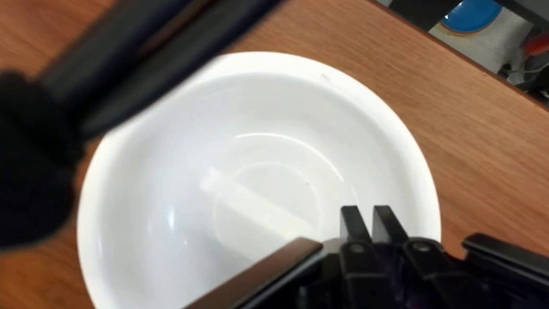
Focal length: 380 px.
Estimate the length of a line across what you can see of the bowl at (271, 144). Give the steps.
Real size ≈ 20.1 cm
Opposite edges: (79, 255), (398, 118)
Size in pixels = √((398 − 79)² + (255 − 118)²) = 347 px
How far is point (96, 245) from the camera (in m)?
0.225
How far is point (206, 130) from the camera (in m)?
0.258
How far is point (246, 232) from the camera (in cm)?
28.4
